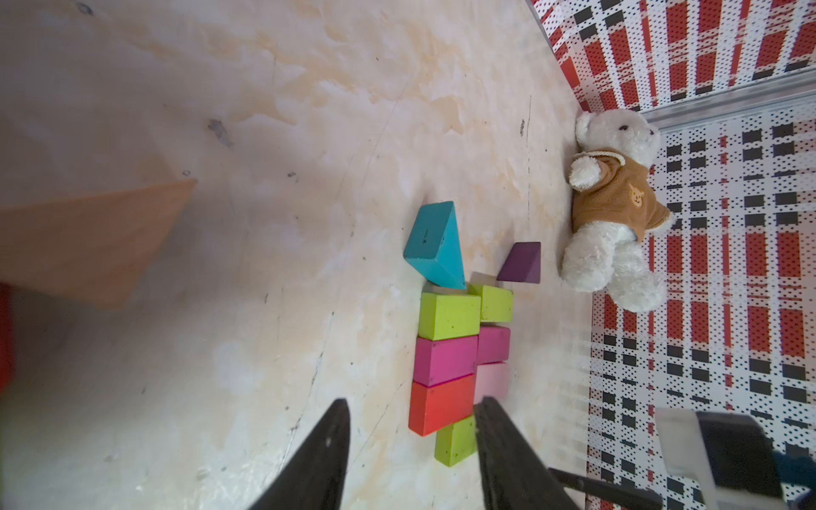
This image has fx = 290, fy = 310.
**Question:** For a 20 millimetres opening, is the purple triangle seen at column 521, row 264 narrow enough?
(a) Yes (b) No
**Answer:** (b) No

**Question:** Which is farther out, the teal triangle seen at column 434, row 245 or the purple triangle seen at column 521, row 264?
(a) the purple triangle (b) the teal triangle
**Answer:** (a) the purple triangle

